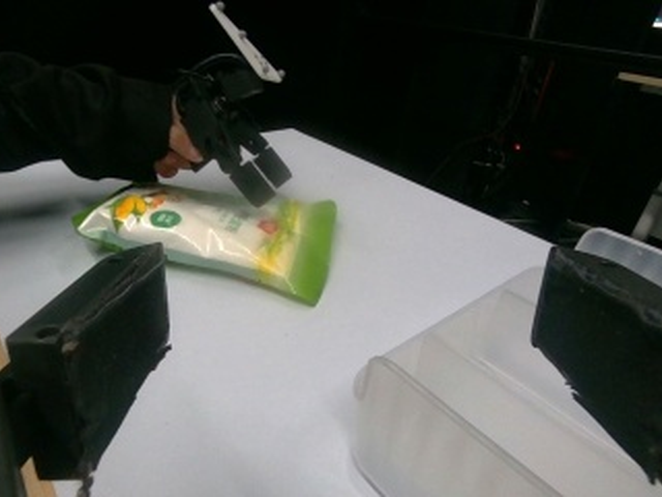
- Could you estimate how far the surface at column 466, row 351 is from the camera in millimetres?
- 313 mm
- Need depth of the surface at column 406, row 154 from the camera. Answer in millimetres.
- 1901 mm
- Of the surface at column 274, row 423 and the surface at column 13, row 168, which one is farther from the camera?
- the surface at column 13, row 168
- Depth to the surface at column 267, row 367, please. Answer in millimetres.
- 298 mm
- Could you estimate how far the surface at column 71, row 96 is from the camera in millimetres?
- 365 mm
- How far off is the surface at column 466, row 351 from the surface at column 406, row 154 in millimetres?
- 1669 mm
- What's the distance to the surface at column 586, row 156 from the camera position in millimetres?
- 1571 mm
